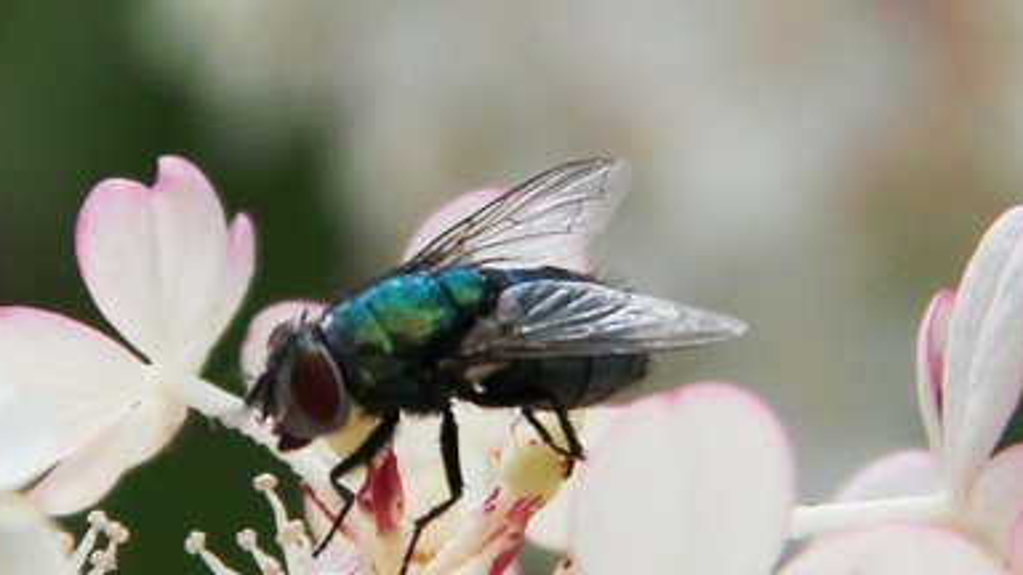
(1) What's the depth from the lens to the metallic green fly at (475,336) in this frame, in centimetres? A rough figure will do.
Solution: Close to 13 centimetres.
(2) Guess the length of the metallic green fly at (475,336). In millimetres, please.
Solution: It's 11 millimetres long.
